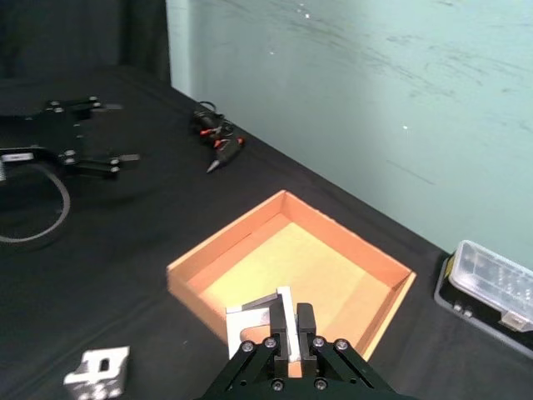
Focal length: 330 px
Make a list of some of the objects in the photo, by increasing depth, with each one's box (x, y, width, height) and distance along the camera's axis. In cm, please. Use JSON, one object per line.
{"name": "clear plastic case", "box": [448, 240, 85, 92], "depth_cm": 38.7}
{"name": "orange open box", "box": [167, 191, 249, 169], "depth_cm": 40.1}

